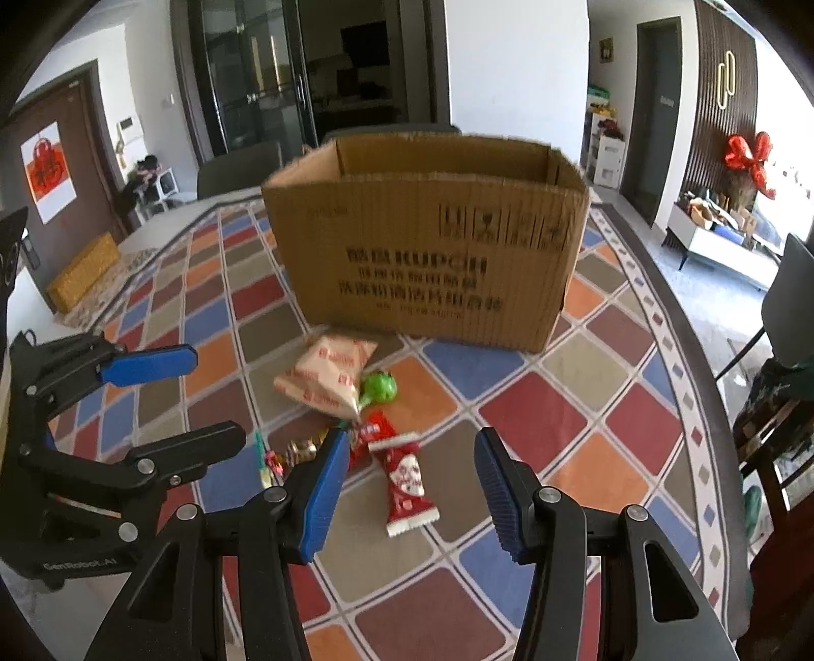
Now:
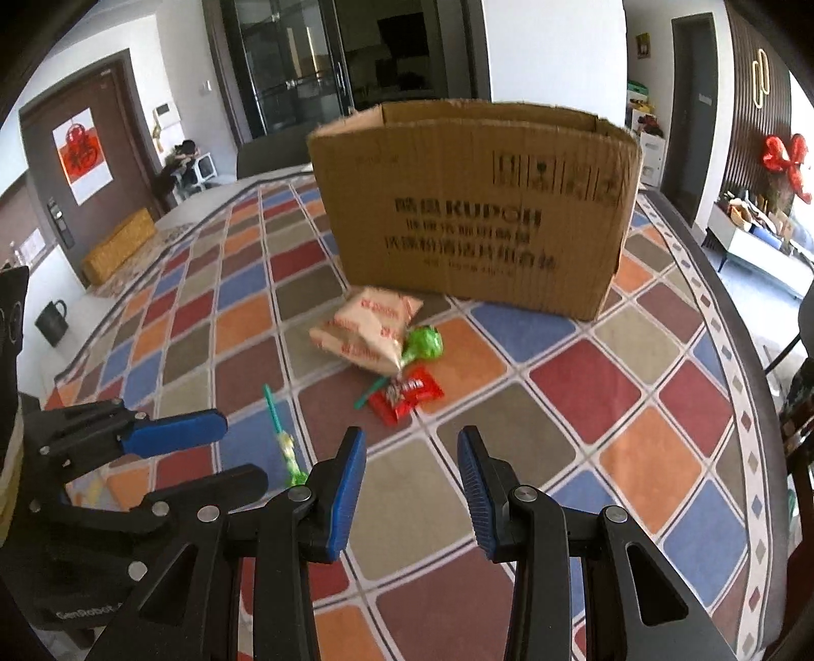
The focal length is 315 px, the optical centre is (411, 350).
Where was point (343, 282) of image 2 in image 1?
[302, 323]
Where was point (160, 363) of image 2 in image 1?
[133, 404]
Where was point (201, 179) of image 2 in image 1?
[163, 196]
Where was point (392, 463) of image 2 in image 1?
[356, 500]
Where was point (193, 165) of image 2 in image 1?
[154, 181]
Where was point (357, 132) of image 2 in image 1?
[308, 185]
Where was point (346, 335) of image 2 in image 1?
[307, 384]
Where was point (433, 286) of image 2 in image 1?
[387, 326]
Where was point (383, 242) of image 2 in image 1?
[337, 288]
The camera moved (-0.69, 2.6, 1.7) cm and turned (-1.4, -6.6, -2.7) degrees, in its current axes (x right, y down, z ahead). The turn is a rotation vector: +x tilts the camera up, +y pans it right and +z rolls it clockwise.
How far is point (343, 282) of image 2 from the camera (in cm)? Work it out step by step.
Match in image 1: (302, 323)
Lens distortion: small
Without the rotation = (302, 323) rotated by (1.4, 6.6, 2.7) degrees = (343, 312)
Disparity in y = 312 - 282 = 30 px
Pixels from centre = 312 - 350 = -38 px
Depth = (focal length * move down - pixels from centre * move ahead) / disparity = (315 * 2.6 - (-38) * 1.7) / 30 = (819 - (-64.6)) / 30 = 883.6 / 30 = 29.5 cm
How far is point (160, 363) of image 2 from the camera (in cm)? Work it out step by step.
Match in image 1: (133, 404)
Lens distortion: too large to triangulate
Depth: about 26.9 cm
